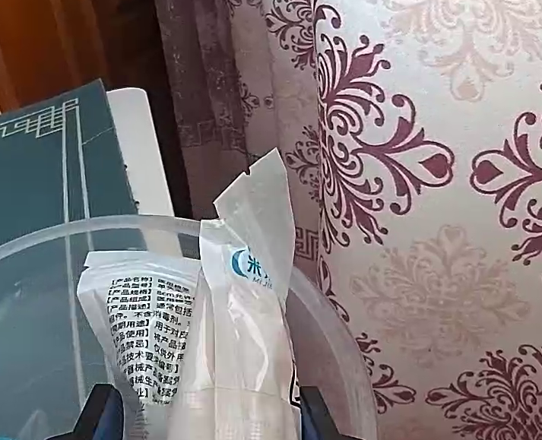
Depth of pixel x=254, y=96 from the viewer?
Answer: Close to 68.3 cm.
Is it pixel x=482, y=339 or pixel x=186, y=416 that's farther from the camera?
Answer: Pixel x=482, y=339, I'd say.
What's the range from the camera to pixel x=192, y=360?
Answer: 9.6 cm, roughly.
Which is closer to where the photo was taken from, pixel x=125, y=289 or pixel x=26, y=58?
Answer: I'd say pixel x=125, y=289.
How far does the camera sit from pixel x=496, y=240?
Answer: 19.5 cm from the camera.
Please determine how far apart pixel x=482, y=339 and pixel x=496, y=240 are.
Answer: My estimate is 6.7 cm.
